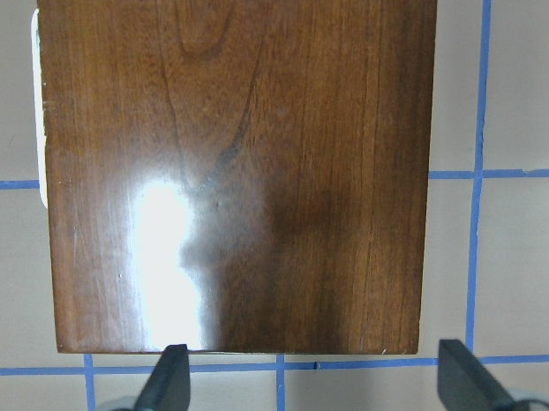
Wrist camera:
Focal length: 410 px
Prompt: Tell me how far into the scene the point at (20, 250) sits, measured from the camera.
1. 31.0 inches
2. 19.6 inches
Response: 2

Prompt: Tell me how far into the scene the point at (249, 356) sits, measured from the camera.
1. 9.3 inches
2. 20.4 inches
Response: 2

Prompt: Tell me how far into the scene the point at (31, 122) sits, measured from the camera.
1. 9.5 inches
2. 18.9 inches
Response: 2

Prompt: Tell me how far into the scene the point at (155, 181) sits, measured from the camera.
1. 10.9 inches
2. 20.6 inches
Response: 1

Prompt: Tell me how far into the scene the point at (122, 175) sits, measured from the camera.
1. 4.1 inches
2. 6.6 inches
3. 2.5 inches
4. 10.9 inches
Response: 4

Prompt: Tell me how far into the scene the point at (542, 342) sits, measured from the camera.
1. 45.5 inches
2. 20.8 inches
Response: 2

